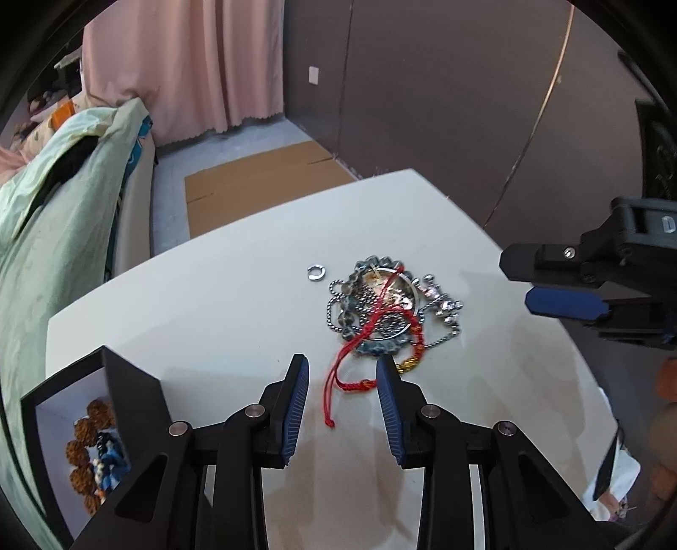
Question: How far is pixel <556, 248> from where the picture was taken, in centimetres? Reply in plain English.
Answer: The distance between the lens and pixel <556, 248> is 8.3 cm.

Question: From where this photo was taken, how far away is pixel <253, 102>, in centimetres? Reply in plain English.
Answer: Measured from the camera, pixel <253, 102> is 113.9 cm away.

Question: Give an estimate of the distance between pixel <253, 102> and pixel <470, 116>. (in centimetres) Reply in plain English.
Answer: Pixel <470, 116> lies at a distance from pixel <253, 102> of about 126.2 cm.

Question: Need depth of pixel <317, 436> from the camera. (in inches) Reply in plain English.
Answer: The estimated depth of pixel <317, 436> from the camera is 5.1 in.

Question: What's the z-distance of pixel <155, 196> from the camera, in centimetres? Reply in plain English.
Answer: Along the camera's viewing axis, pixel <155, 196> is 91.6 cm out.

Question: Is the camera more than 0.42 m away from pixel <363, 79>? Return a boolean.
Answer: true

